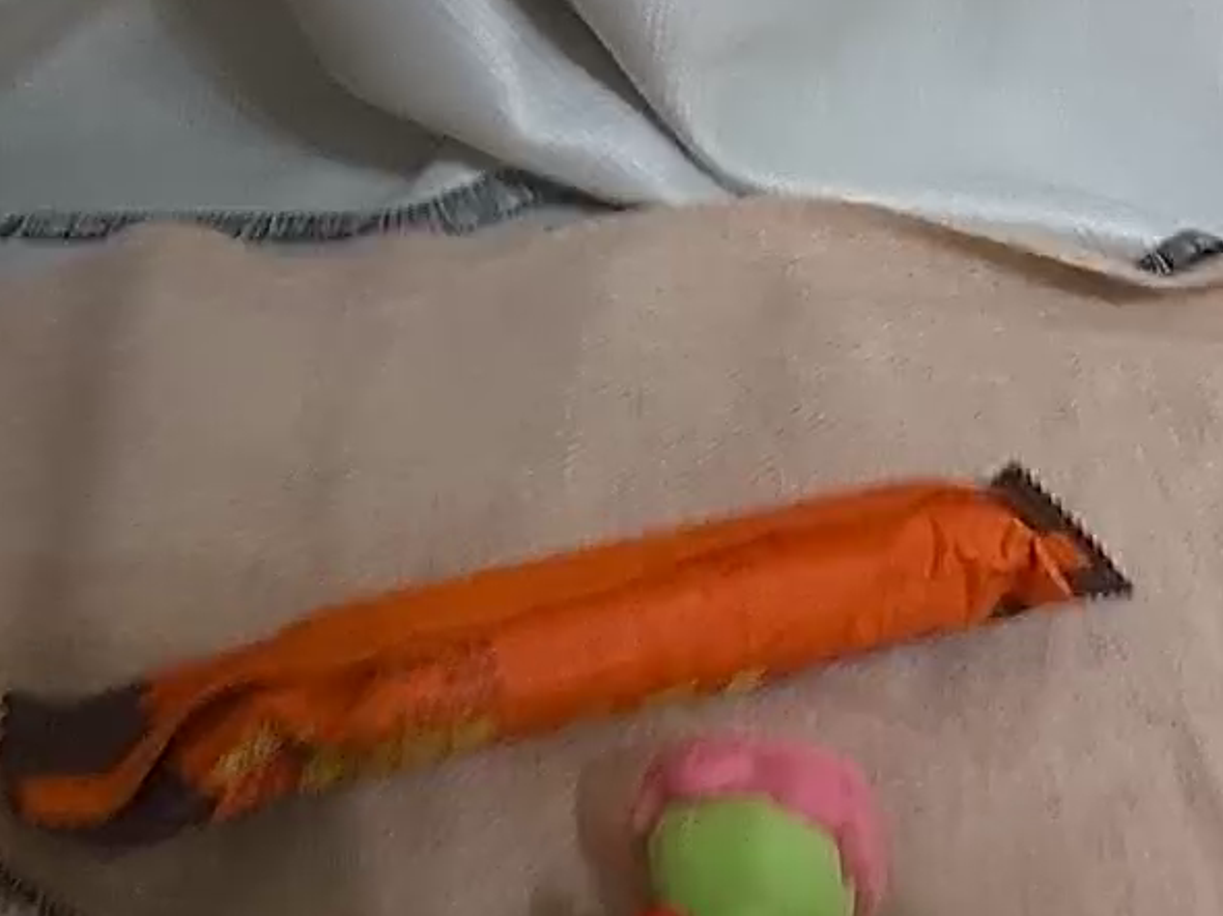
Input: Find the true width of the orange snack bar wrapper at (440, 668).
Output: 2.0 centimetres
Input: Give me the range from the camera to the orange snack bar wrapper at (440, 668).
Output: 14.2 centimetres
